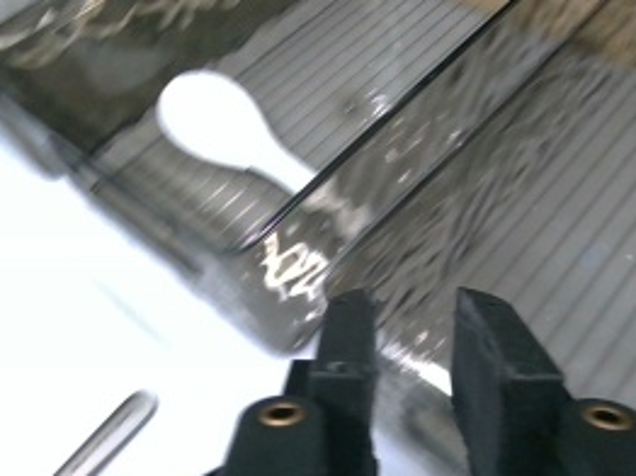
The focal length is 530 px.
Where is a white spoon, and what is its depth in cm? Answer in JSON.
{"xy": [212, 125], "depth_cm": 26.3}
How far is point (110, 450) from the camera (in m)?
0.200
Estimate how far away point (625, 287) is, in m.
0.216
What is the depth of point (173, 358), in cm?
21.9
